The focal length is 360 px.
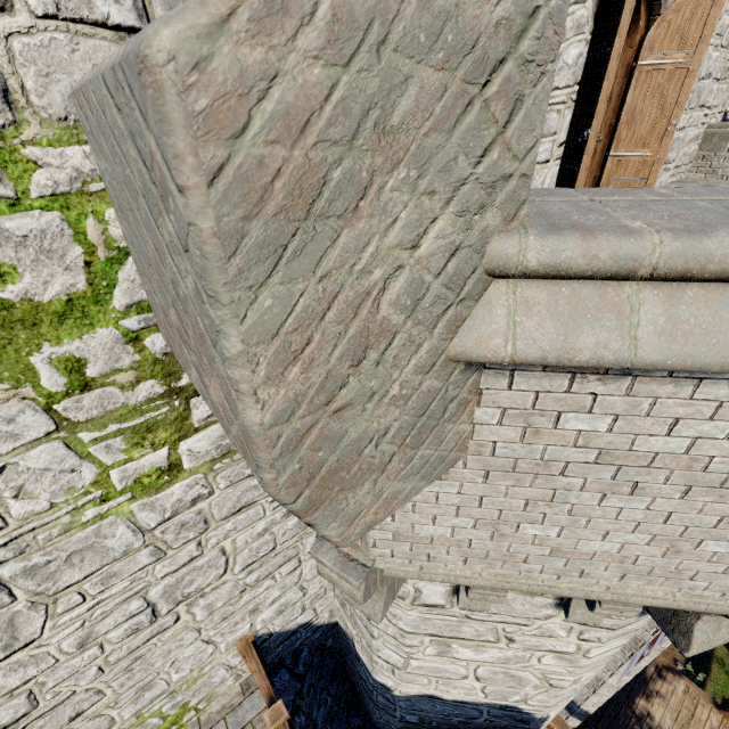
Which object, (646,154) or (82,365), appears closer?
(82,365)

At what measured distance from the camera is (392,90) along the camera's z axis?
2.77ft

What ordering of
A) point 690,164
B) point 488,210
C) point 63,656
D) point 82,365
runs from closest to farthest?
point 488,210
point 82,365
point 63,656
point 690,164

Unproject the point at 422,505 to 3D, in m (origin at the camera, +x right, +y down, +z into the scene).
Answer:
(0.38, 0.93, 2.40)

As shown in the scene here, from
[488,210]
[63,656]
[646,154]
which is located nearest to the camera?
[488,210]

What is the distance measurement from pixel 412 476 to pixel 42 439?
2.63 m

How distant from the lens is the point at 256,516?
4340 mm

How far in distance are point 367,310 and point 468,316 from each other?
0.55 meters

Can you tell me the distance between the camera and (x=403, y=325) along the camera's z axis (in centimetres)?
124

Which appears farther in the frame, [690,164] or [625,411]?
[690,164]

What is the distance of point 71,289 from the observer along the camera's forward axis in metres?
2.31

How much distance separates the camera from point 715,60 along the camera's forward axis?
22.3 ft

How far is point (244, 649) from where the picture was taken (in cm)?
525

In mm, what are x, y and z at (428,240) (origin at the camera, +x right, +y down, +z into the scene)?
(200, -385, 1135)

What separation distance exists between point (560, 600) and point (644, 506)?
232cm

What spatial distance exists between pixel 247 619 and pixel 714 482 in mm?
5624

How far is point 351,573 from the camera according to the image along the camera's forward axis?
2760 mm

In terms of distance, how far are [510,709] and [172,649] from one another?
17.6 feet

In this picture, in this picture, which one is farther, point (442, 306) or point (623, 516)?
point (623, 516)

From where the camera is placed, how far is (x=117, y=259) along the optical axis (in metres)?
2.39

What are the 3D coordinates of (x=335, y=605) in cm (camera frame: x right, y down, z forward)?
(-54, 447, 677)

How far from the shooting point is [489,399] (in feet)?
6.06

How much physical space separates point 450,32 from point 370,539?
9.13 ft
